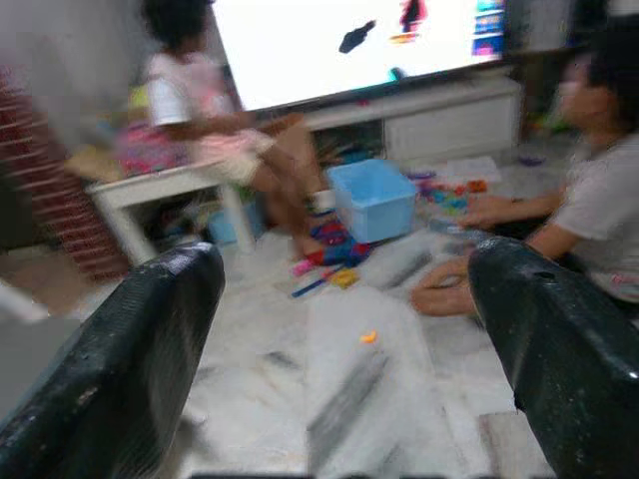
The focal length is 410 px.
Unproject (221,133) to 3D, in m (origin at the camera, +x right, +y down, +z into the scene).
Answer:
(-0.318, -0.336, 1.280)

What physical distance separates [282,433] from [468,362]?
48.4 cm

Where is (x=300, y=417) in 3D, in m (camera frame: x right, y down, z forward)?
(-0.052, 0.426, 0.968)

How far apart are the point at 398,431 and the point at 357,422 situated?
9.4cm

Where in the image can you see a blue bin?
(371, 198)

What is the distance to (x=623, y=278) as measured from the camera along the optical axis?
0.940m

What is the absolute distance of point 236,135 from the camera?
51.51 inches

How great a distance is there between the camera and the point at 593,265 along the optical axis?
96.4 centimetres

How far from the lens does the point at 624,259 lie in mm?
922

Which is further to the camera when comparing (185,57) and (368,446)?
(185,57)

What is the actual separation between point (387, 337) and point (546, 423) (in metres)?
1.069

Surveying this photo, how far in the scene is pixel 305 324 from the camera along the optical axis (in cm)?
120.7

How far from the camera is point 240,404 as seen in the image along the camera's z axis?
102.7cm

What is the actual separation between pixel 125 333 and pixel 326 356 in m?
1.078

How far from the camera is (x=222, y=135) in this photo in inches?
50.54

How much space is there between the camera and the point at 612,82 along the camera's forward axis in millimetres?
834

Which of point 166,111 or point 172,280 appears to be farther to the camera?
point 166,111

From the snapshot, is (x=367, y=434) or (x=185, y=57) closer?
(x=367, y=434)
